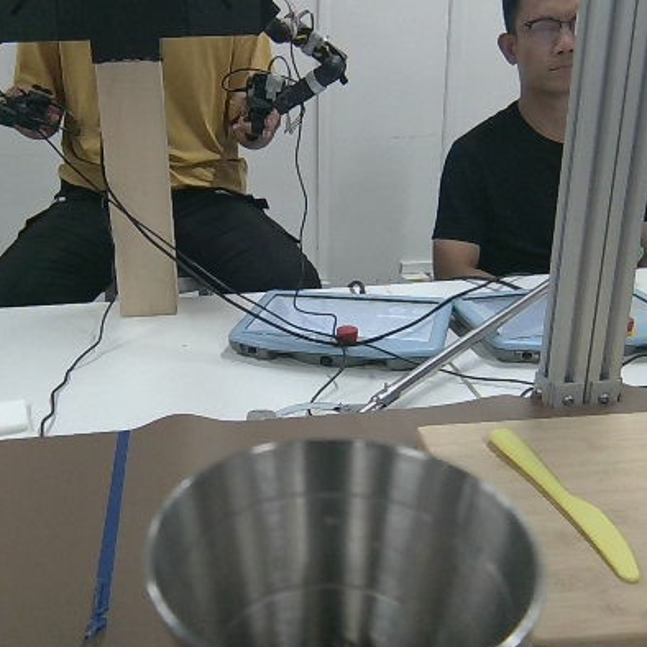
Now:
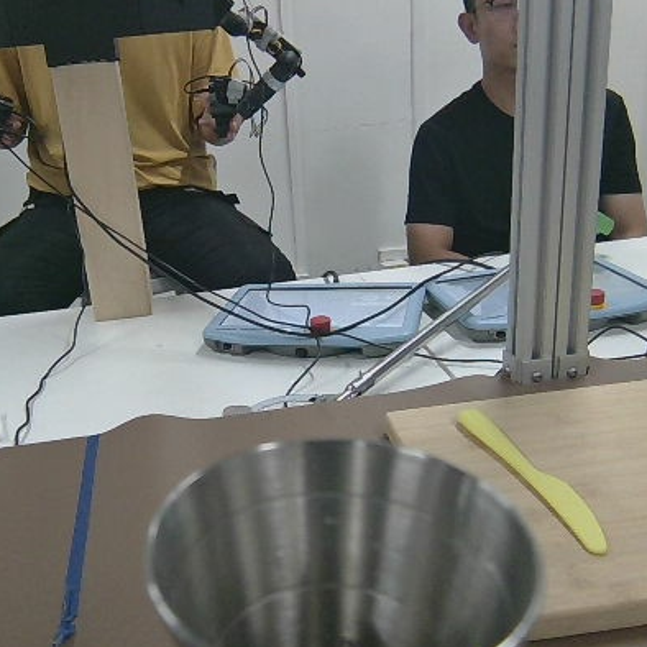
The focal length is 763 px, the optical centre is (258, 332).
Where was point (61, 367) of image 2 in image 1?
[86, 360]
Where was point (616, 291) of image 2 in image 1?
[644, 319]
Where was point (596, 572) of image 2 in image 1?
[629, 599]
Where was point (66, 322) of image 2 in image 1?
[92, 316]
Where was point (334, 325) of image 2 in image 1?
[360, 336]
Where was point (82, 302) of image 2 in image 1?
[109, 297]
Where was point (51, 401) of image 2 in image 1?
[76, 394]
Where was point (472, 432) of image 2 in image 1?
[504, 452]
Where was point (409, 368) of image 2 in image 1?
[434, 383]
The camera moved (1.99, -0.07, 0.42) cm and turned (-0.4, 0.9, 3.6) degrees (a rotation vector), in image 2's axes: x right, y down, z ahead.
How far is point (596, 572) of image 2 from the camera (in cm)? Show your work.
Match in image 1: (629, 599)
Lens distortion: small
Without the rotation = (629, 599) rotated by (0.4, -0.9, -3.6) degrees = (629, 568)
Parallax in x = 629 - 596 = 33 px
Pixels from centre = 629 - 258 = 371 px
Depth = (focal length · move right - pixels from centre · move ahead) / parallax = (763 · 1.99 - 371 · 0.42) / 33 = (1518.37 - 155.82) / 33 = 1362.55 / 33 = 41.3 cm
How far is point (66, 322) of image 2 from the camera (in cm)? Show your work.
Match in image 1: (92, 316)
Lens distortion: small
Without the rotation = (92, 316) rotated by (0.4, -0.9, -3.6) degrees = (79, 321)
Parallax in x = 79 - 66 = 13 px
Pixels from centre = 79 - 258 = -179 px
Depth = (focal length · move right - pixels from centre · move ahead) / parallax = (763 · 1.99 - (-179) · 0.42) / 13 = (1518.37 - (-75.18)) / 13 = 1593.55 / 13 = 122.6 cm
